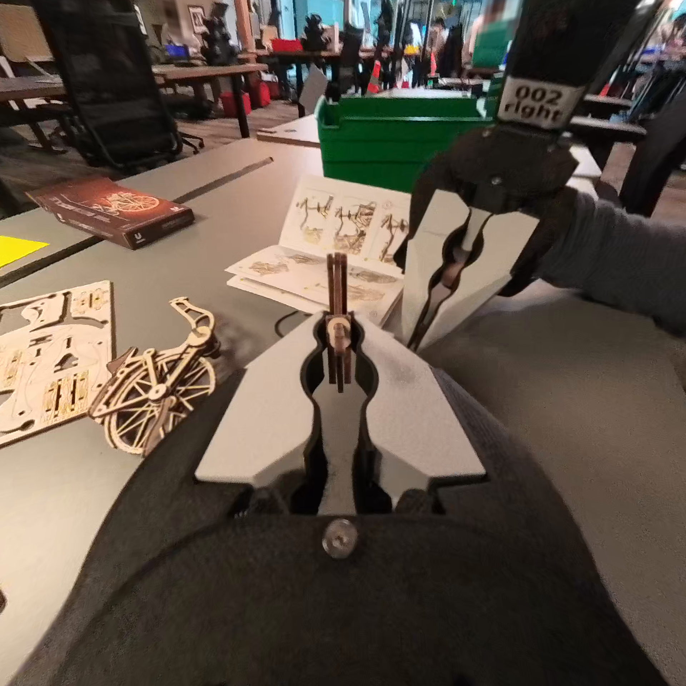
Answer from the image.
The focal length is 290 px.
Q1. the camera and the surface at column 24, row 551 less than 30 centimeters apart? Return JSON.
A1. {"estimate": true}

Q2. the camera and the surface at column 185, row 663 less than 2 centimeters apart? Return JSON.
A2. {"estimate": false}

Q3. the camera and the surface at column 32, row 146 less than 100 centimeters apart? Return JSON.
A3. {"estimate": false}

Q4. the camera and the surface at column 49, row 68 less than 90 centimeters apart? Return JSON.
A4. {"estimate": false}

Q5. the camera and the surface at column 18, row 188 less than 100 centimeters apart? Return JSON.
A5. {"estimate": false}

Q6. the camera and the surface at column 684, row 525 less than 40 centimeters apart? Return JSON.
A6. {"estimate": true}

